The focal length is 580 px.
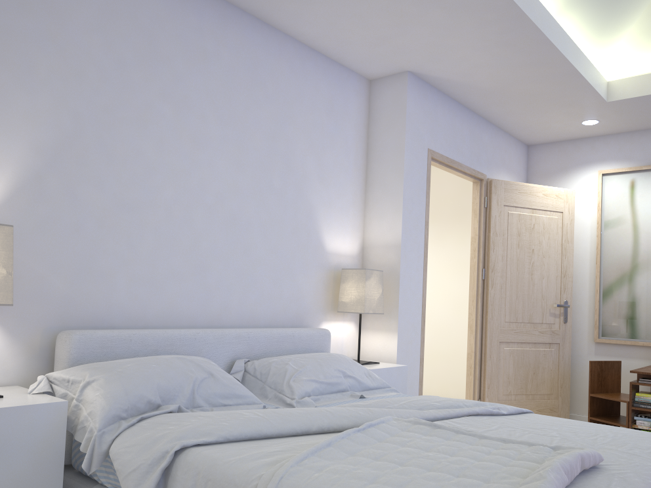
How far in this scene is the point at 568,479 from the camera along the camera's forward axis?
57.6 inches

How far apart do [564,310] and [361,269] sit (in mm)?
2262

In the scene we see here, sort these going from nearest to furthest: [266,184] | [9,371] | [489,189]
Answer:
[9,371], [266,184], [489,189]

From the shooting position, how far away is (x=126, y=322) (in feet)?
8.39

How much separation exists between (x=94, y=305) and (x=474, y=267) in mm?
3101

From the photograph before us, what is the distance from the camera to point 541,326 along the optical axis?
15.7 feet

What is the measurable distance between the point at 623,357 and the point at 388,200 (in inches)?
99.8

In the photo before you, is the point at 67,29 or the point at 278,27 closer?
the point at 67,29

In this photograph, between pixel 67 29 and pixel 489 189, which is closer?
pixel 67 29

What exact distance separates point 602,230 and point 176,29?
383cm

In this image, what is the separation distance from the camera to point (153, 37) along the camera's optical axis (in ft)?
8.94

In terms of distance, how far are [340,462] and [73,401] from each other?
40.5 inches

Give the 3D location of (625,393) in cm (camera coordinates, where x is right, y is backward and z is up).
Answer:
(245, -469, -122)

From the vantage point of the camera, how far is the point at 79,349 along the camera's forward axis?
7.25 feet

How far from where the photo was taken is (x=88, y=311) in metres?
2.42

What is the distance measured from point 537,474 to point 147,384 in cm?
133

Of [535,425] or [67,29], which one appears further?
[67,29]

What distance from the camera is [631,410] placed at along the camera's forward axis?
3850mm

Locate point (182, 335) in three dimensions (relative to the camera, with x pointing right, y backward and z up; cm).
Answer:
(-64, -258, -41)

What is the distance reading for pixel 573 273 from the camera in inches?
199

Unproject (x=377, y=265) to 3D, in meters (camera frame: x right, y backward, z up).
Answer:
(0.34, -3.84, -0.14)

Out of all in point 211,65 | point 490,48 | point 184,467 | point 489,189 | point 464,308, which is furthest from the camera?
point 464,308

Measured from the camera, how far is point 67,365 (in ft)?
7.17
